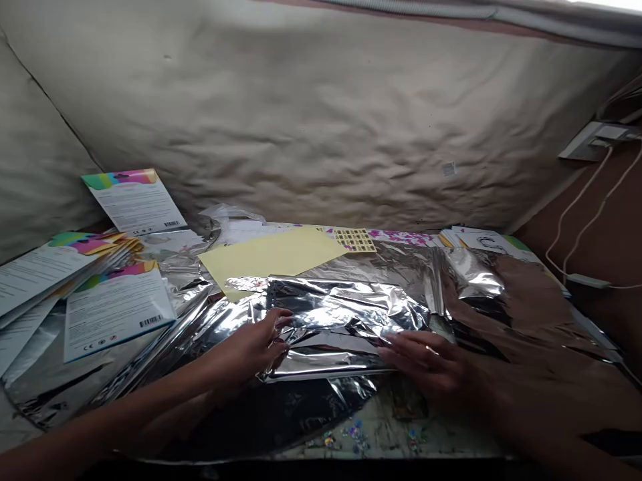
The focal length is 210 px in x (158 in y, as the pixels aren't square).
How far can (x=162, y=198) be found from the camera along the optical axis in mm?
558

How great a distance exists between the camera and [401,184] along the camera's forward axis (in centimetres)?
53.7

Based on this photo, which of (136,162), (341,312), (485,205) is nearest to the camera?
(341,312)

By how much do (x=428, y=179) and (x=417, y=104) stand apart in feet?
0.684

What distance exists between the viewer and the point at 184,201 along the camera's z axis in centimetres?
61.0

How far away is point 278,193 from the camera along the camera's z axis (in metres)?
0.584

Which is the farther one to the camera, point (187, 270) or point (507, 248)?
point (507, 248)

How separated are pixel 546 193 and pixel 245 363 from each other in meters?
0.851

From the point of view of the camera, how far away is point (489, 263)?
0.513 meters

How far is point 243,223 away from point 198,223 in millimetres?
132

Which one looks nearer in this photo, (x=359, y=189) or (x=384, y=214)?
(x=359, y=189)

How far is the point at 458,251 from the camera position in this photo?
563 mm

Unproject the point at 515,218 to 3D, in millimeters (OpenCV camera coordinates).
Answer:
(620, -94, 633)

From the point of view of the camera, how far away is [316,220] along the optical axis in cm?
65.4

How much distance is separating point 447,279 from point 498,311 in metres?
0.126

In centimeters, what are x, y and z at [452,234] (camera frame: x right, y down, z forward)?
(40.1, -2.5, 61.7)

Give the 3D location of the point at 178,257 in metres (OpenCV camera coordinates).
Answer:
(-0.332, 0.054, 0.509)

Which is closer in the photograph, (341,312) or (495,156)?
(341,312)

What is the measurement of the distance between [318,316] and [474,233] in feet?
1.857

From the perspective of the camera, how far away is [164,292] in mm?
416

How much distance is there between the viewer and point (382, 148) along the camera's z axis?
0.470 metres

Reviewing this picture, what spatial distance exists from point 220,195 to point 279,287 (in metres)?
0.390

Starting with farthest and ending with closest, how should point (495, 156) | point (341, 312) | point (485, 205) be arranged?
point (485, 205) > point (495, 156) > point (341, 312)
